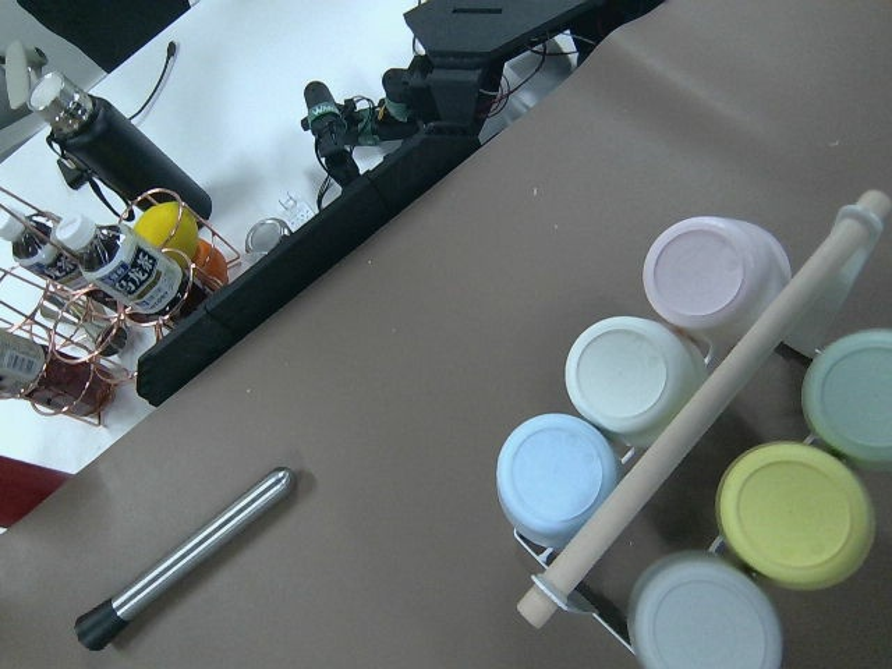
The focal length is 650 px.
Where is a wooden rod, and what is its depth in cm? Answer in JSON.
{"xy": [705, 410], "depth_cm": 28.6}
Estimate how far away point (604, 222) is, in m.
0.537
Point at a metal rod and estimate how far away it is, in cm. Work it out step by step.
Location: (183, 563)
Endpoints: (79, 641), (295, 478)
Size in the image = √((295 - 79)² + (641 - 478)²) = 271 px
True size ≈ 20.9 cm
Distance from the camera = focal length × true size / size in the image = 650 × 20.9 / 271 = 50.1 cm
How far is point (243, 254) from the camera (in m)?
0.790
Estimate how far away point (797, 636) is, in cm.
38.6
